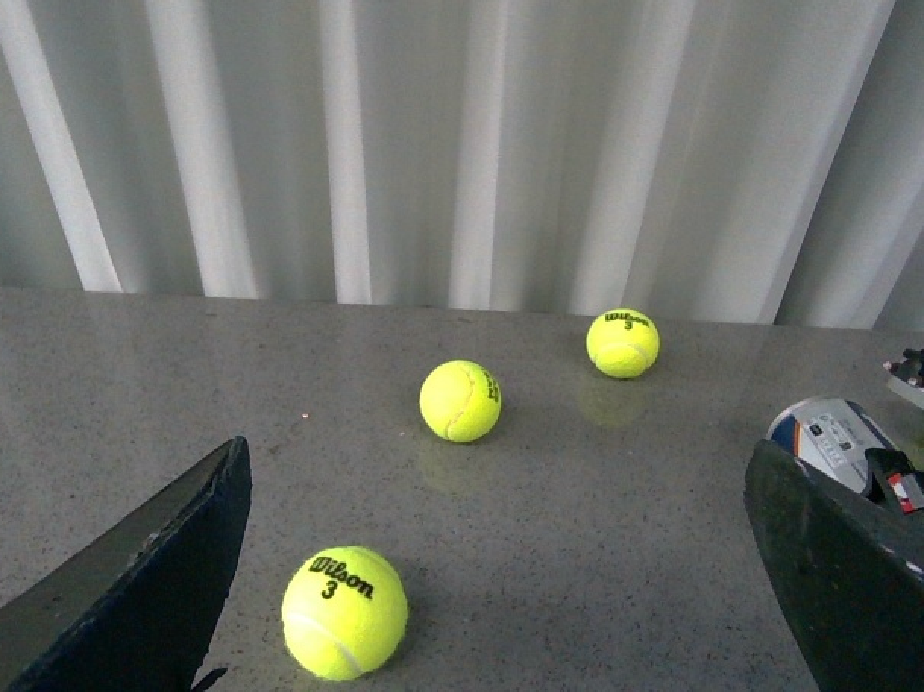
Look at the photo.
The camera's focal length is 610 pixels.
Distance-wise, which is closer to the fingertips: the can or the ball at (345, 607)?
[A] the ball
[B] the can
[A] the ball
